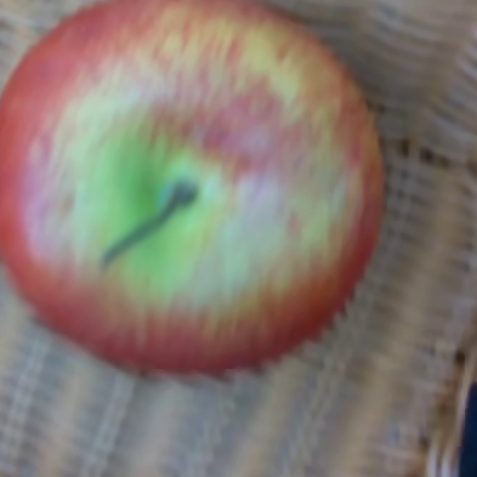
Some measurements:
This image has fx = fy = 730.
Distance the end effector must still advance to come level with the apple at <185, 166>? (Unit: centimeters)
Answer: 1.9 cm
